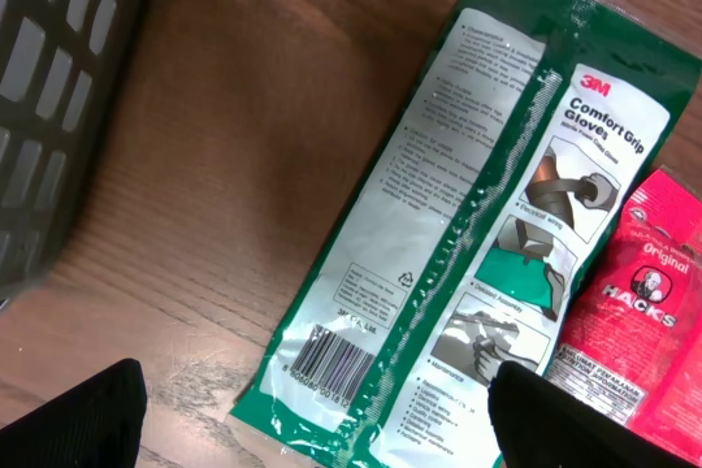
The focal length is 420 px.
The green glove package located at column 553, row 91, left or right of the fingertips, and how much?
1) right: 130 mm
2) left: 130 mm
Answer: 1)
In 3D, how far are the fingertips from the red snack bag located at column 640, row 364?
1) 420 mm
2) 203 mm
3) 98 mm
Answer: 2)
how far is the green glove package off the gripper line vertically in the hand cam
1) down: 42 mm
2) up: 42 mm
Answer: 2)
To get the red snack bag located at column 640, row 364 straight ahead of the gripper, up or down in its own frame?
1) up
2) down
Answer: 2)
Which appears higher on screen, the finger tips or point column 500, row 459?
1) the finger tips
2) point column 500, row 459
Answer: 1)
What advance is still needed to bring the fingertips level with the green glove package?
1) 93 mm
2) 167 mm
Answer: 2)
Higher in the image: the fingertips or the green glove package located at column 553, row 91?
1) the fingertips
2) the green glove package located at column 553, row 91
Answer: 2)
